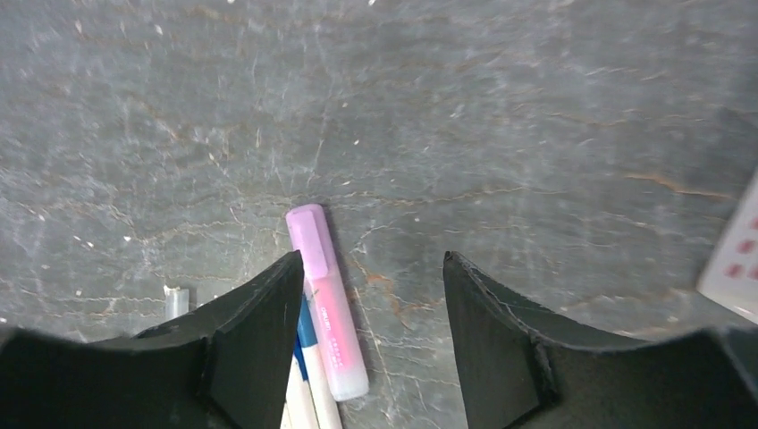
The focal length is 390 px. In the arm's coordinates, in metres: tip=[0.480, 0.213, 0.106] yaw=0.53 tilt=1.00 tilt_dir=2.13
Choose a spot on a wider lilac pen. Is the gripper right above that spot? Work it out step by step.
Wider lilac pen: pixel (308, 237)
Where the gripper would land: (382, 259)
Error right in the image ≈ -0.043 m
Error up in the image ≈ 0.014 m
Image right, in the arm's axes = (cos(yaw), sin(yaw)) = (cos(0.53), sin(0.53)) = (0.863, 0.506)
Image up, in the arm's axes = (-sin(yaw), cos(yaw)) = (-0.506, 0.863)
Move = error right · image right + error up · image up = -0.043 · (0.863, 0.506) + 0.014 · (-0.506, 0.863) = (-0.044, -0.010) m
Goal = tip + move = (0.480, 0.213) + (-0.044, -0.010) = (0.436, 0.203) m
Distance to move = √((-0.044)² + (-0.010)²) = 0.045 m
Lined up (within 0.02 m)? 0.045 ≥ 0.02, so no
